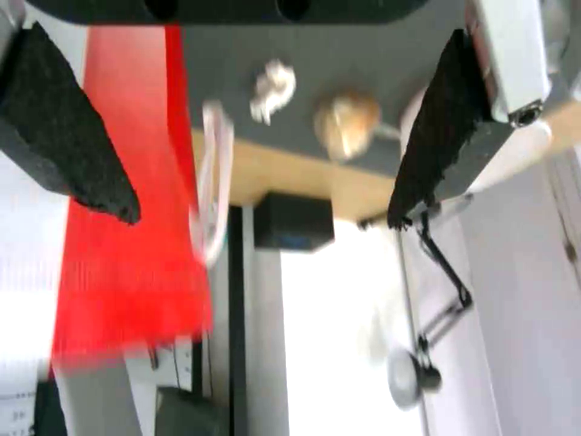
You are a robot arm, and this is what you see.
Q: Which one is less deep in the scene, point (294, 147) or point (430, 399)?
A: Point (294, 147) is nearer.
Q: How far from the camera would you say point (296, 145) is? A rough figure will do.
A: That's 24 in.
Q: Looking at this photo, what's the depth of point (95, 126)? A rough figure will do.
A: Looks like 4 in.
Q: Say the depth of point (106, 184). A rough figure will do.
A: Around 4 in.
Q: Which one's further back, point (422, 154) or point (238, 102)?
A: Point (238, 102).
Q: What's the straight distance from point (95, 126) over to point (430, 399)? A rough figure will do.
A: 48 in
